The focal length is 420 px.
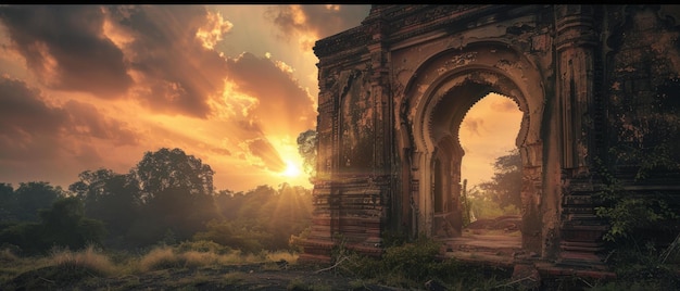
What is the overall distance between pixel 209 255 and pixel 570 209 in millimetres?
9466

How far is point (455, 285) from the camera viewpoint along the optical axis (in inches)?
272

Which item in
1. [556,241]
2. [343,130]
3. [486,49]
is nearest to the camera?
[556,241]

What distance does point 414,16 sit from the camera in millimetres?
9039

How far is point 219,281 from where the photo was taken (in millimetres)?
7508

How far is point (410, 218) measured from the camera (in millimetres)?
8906

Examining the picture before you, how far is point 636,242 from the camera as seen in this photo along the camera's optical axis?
19.9 ft

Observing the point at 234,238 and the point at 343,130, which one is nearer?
the point at 343,130

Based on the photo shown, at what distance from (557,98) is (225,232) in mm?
19936

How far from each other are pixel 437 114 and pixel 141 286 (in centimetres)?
673

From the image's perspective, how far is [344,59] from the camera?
10.3 m

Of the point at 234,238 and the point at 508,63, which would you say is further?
the point at 234,238

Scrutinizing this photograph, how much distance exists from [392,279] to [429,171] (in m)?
2.55

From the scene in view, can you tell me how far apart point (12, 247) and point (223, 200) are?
1278 inches

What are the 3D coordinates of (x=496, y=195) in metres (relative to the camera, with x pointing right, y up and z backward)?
(12.56, -4.04, -33.69)

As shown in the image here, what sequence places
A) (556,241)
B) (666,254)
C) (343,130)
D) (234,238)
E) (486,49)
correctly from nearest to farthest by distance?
(666,254), (556,241), (486,49), (343,130), (234,238)

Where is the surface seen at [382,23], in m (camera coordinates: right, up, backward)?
(0.95, 2.70, -9.31)

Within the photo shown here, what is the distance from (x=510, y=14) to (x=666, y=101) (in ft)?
9.40

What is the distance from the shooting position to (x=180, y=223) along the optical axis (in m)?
35.7

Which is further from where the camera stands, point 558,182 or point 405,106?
point 405,106

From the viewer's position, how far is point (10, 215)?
140 ft

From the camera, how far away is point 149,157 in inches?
1676

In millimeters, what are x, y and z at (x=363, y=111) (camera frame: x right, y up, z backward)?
(540, 791, -9734)
